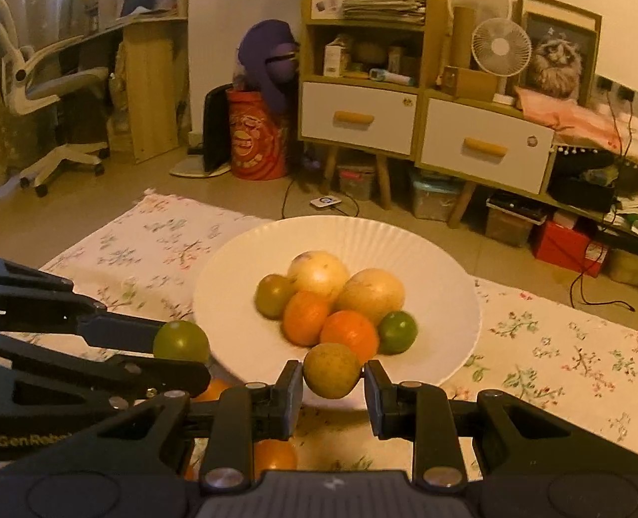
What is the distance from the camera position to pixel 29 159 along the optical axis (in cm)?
152.9

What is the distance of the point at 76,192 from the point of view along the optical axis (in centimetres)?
138.5

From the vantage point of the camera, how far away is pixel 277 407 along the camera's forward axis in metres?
0.103

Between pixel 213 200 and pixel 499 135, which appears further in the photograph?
pixel 213 200

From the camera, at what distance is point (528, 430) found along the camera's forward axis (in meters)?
0.068

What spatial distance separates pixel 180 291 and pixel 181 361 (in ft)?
0.548

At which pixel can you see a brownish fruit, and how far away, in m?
(332,370), 0.140 m

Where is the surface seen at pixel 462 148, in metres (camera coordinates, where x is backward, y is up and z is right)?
(-0.956, 0.317, 0.400)

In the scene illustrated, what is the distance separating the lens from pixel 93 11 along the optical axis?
1656 mm

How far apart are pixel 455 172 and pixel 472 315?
2.807 ft

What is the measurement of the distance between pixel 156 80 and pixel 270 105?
76.9 centimetres

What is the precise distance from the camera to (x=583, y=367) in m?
0.244

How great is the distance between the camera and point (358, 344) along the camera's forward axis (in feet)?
0.735

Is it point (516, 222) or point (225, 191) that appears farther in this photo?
point (225, 191)

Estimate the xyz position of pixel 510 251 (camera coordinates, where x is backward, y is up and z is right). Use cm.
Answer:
(-102.5, 2.9, 58.2)

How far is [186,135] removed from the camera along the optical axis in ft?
5.861

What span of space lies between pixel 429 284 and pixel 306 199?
3.218 ft

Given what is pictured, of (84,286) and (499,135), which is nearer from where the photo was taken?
(84,286)
